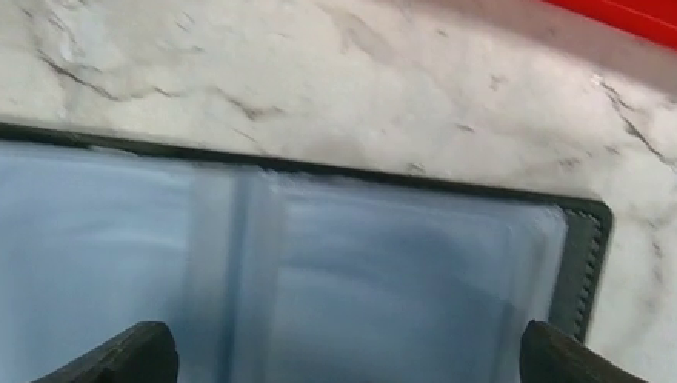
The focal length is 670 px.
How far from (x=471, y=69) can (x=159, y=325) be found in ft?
0.290

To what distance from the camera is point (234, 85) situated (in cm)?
15.4

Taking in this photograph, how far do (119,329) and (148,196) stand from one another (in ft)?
0.108

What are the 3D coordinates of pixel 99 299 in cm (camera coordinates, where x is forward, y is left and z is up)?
(15.9, 5.6, -2.6)

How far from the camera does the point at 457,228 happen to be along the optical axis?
0.148 meters

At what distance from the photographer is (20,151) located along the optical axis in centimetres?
15.8

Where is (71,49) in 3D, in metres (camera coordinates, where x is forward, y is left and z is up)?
(0.154, 0.059, 0.031)

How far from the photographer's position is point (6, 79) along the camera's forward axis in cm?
15.6

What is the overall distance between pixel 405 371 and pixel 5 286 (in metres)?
0.097

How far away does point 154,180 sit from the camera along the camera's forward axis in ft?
0.518

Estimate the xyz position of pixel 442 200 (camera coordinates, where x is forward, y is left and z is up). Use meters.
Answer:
(0.150, -0.024, -0.002)

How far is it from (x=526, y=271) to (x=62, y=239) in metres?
0.108

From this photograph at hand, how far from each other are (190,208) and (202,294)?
0.067 feet

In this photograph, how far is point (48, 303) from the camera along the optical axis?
0.521 ft

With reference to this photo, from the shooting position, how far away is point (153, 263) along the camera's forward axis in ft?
0.520

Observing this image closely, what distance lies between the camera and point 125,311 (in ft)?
0.521

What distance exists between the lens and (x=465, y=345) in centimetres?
15.2
